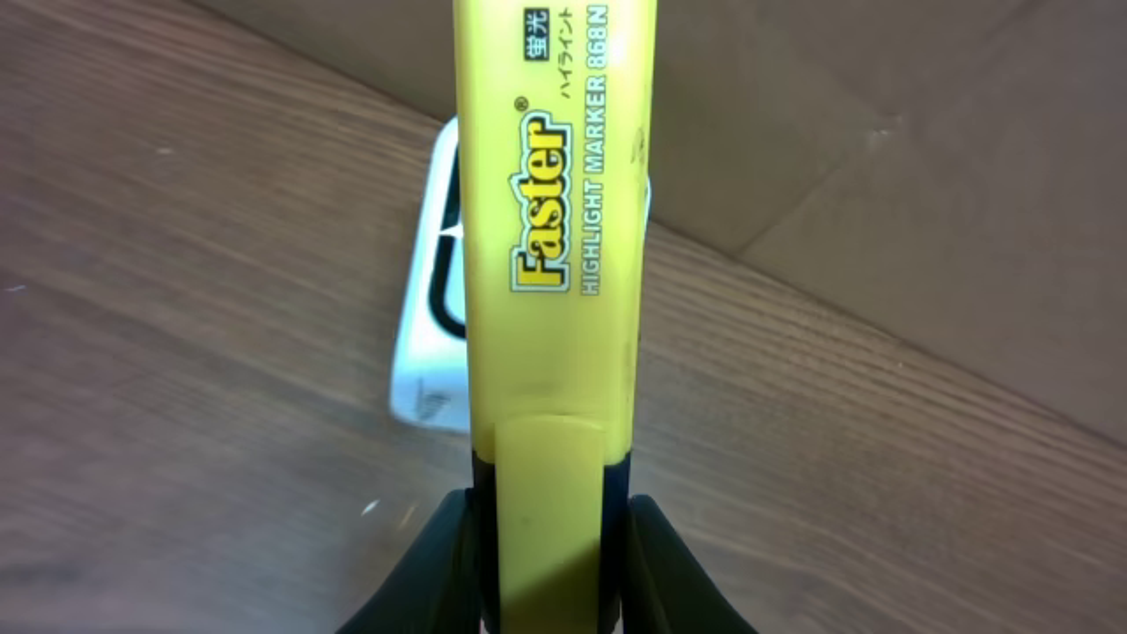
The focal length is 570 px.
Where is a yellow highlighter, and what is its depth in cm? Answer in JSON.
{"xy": [553, 53], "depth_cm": 6.7}
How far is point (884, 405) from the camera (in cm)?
33.1
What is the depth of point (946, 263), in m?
0.302
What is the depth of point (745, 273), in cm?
34.1
